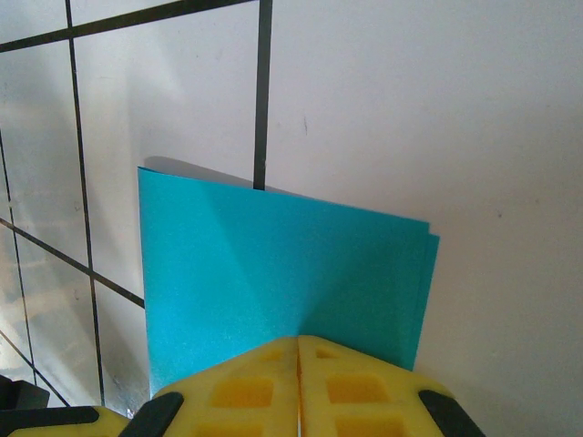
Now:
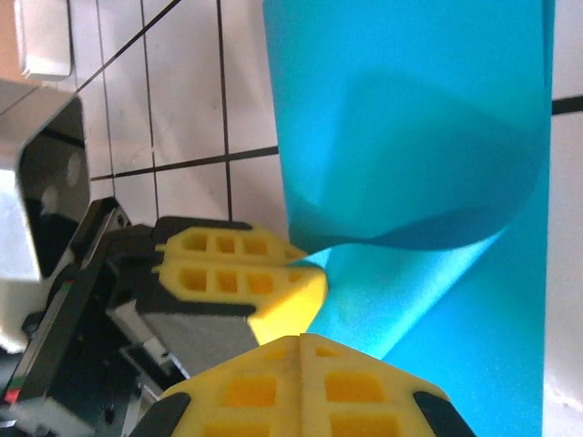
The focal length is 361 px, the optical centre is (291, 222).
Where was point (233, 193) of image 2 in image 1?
[99, 314]
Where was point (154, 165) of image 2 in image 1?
[13, 222]
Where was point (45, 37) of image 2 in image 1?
out of view
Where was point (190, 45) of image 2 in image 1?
[45, 114]
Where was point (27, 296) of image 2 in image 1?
out of view
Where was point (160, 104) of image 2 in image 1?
[14, 159]
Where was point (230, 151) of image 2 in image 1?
[94, 269]
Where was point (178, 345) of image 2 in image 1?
out of view
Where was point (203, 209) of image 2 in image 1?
[68, 308]
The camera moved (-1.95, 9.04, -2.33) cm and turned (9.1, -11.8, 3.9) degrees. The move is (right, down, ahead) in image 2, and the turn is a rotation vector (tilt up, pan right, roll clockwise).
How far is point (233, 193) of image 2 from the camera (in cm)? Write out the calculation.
In image 1: (99, 314)
Lens distortion: small
Without the rotation = (99, 314) rotated by (-9.1, 11.8, -3.9) degrees = (187, 378)
Parallax in y = 378 - 193 = 185 px
Pixels from centre = 378 - 222 = 156 px
Depth = (focal length * move down - pixels from centre * move ahead) / parallax = (361 * 9.04 - 156 * (-2.33)) / 185 = (3263.44 - (-363.48)) / 185 = 3626.92 / 185 = 19.6 cm
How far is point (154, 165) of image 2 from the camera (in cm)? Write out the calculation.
In image 1: (13, 222)
Lens distortion: small
Without the rotation = (13, 222) rotated by (-9.1, 11.8, -3.9) degrees = (116, 291)
Parallax in y = 291 - 165 = 126 px
Pixels from centre = 291 - 222 = 69 px
Depth = (focal length * move down - pixels from centre * move ahead) / parallax = (361 * 9.04 - 69 * (-2.33)) / 126 = (3263.44 - (-160.77)) / 126 = 3424.21 / 126 = 27.2 cm
